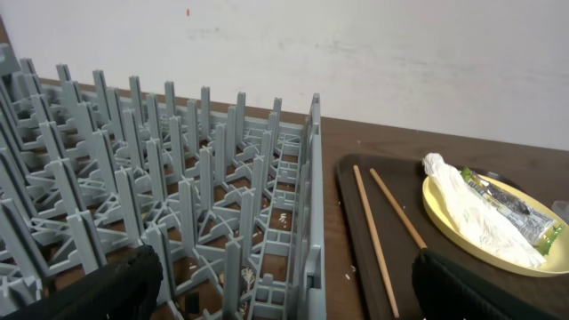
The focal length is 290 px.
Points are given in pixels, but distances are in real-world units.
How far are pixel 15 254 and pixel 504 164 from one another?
70.1 centimetres

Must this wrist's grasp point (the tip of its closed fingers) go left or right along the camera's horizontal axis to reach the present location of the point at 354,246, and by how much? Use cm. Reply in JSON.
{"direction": "right", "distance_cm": 7.4}

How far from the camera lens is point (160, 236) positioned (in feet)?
0.65

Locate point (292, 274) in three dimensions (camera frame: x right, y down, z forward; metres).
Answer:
(0.004, 0.094, 0.239)

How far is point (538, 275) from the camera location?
308 mm

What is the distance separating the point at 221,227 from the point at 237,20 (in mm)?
400

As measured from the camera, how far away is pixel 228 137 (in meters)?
0.39

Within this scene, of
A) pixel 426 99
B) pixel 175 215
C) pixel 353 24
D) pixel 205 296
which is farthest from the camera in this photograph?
pixel 426 99

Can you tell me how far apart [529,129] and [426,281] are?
0.72 metres

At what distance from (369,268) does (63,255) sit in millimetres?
283

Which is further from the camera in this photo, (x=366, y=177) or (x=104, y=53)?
(x=104, y=53)

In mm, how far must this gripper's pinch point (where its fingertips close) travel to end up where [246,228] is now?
159

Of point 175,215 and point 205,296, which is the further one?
point 175,215

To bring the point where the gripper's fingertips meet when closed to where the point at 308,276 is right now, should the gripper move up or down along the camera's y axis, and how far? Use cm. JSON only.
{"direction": "down", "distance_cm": 3.8}

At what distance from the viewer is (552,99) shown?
0.58m

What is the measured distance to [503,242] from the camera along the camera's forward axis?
1.147ft

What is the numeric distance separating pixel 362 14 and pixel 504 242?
0.42 meters

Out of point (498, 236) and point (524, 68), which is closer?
point (498, 236)

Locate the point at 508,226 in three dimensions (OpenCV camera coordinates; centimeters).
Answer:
(27.7, 8.2, 35.7)

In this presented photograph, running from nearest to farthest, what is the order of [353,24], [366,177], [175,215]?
[175,215] → [366,177] → [353,24]

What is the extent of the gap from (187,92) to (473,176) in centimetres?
53.6

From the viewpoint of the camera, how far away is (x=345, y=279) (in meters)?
0.28

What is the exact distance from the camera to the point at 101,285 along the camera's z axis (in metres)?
0.07

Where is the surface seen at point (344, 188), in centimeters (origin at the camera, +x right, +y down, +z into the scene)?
(8.0, 4.0, 40.2)

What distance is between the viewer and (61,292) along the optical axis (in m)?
0.06

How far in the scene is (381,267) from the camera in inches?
11.61

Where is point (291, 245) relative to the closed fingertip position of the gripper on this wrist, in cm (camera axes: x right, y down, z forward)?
(0.5, 5.1, 19.0)
